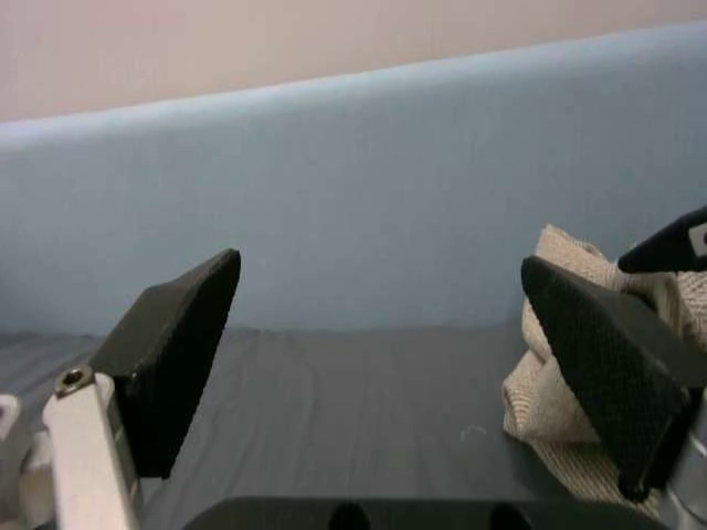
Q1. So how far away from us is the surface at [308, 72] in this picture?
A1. 30.6 in

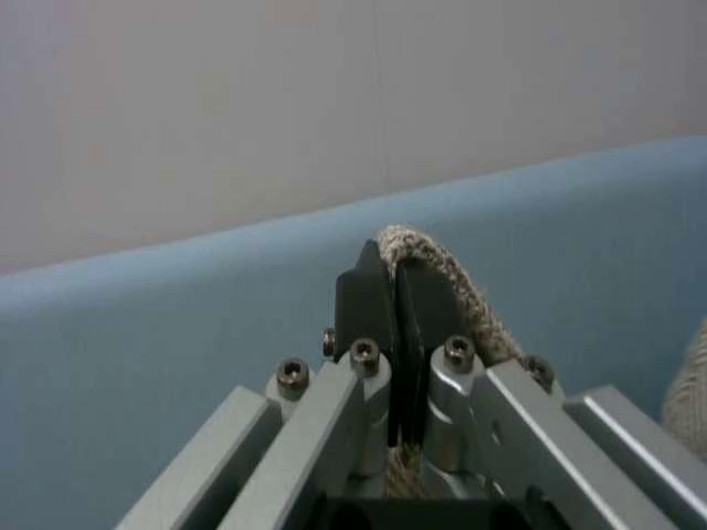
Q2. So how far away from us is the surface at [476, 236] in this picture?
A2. 22.7 in

